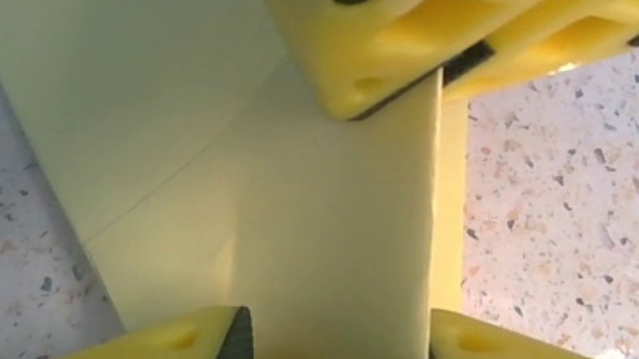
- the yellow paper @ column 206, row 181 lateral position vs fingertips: Left 2.3 centimeters
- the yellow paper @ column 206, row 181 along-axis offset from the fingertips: 3.4 centimeters
